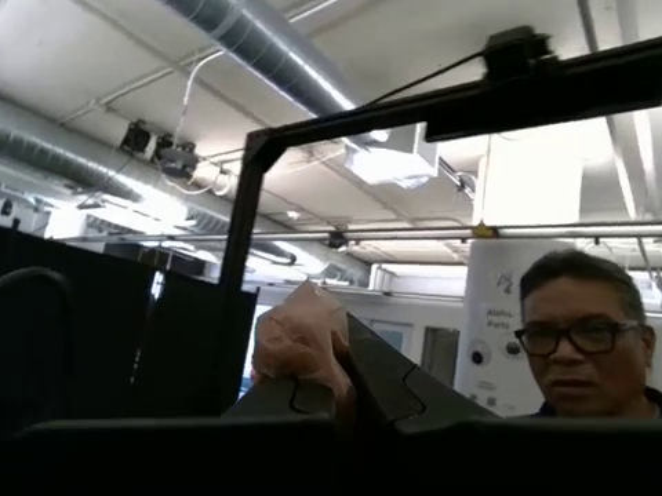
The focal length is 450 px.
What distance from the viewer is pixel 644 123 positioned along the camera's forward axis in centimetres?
246.6

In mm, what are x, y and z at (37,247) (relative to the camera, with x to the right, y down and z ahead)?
(-1403, -3, 2007)

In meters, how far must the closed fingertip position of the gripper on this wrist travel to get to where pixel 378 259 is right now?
5.779

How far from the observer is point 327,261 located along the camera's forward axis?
552.1 centimetres

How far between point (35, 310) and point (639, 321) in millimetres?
2235

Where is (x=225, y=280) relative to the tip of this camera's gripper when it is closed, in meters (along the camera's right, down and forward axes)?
(-0.170, 0.032, 0.593)

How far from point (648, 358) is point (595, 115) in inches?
19.40

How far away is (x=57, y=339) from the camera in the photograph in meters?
2.019

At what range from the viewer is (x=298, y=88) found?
2.206 m

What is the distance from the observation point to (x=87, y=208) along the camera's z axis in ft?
15.205

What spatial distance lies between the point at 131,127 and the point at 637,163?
3.632m

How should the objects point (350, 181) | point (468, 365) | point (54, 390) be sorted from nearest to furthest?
point (54, 390), point (468, 365), point (350, 181)

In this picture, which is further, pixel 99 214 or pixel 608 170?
pixel 99 214

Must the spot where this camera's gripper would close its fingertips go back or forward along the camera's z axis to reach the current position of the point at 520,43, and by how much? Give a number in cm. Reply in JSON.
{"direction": "forward", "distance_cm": 34.3}

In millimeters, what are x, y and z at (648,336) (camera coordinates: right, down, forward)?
(512, 145, 766)

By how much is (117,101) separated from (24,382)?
7.402 ft

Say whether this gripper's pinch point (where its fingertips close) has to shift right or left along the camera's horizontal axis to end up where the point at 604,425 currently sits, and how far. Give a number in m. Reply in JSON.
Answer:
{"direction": "right", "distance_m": 0.022}

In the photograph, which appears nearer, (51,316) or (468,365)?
(51,316)

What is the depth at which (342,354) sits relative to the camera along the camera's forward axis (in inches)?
3.29

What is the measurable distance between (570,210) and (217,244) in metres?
3.601

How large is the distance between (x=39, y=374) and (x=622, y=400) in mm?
2211

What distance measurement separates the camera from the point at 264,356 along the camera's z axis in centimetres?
7.6

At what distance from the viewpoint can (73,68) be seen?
294.6 cm

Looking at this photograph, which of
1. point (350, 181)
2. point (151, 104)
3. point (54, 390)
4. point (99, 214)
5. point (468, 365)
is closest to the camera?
point (54, 390)

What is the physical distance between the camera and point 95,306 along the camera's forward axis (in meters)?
2.184

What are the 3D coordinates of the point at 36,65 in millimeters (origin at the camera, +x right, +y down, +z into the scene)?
(-2073, -1289, 2951)

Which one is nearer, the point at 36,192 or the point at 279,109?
the point at 279,109
